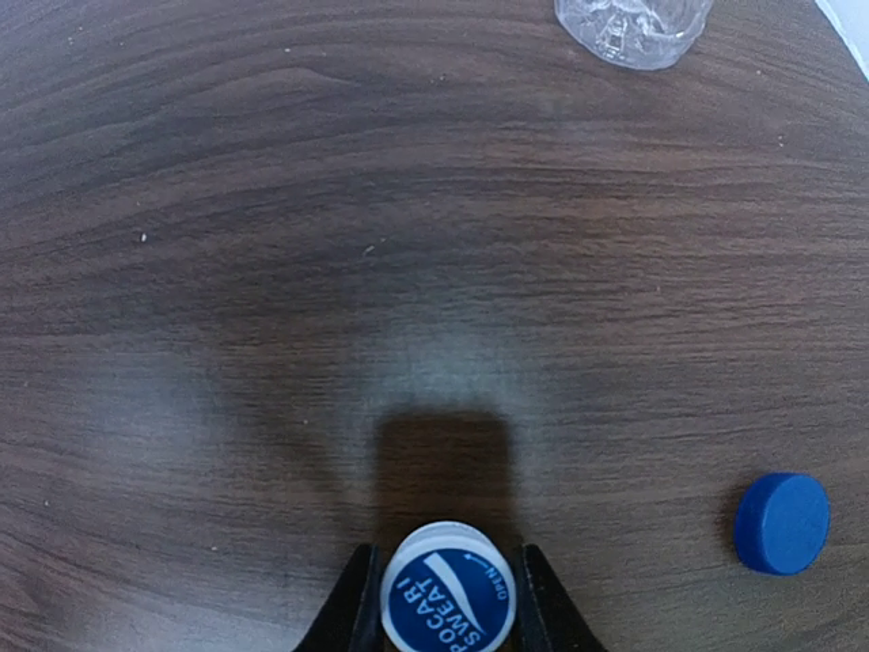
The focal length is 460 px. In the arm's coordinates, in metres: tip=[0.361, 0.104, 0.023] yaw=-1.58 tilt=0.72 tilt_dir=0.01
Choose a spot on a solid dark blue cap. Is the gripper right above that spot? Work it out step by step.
Solid dark blue cap: pixel (782, 523)
Where the gripper would land: (448, 570)
Error right in the picture: about 0.091 m
Error up in the picture: about -0.001 m
Picture right, in the arm's axes = (cos(yaw), sin(yaw)) = (cos(-1.58), sin(-1.58)) = (-0.009, -1.000)
Picture up, in the arm's axes = (-sin(yaw), cos(yaw)) = (1.000, -0.009)
Move = error right * picture right + error up * picture up = 0.091 * (-0.009, -1.000) + (-0.001) * (1.000, -0.009) = (-0.002, -0.091) m
New position = tip + move = (0.361, 0.104) + (-0.002, -0.091) = (0.359, 0.013) m
Distance to move = sqrt((-0.002)^2 + (-0.091)^2) = 0.091 m
Lined up (within 0.02 m)? 0.091 >= 0.02, so no
